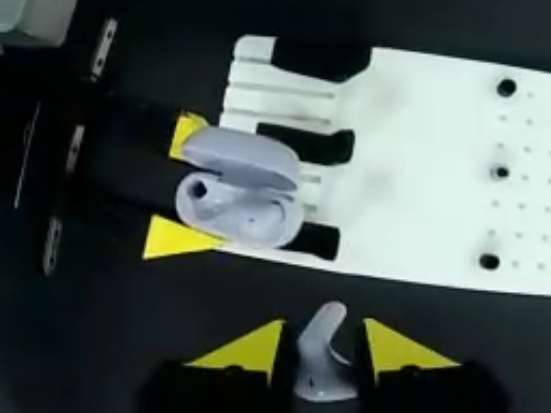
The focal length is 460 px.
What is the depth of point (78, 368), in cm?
31.0
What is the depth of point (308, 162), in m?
0.299
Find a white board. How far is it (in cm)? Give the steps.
Position in the image: (478, 188)
Edge pixels: (406, 281), (434, 57)
Size in pixels = √((434 − 406)² + (281 − 57)²) = 226 px
Real size ≈ 15.7 cm
Distance from the camera = focal length × real size ÷ size in pixels = 460 × 15.7 ÷ 226 = 32.0 cm
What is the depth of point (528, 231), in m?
0.291
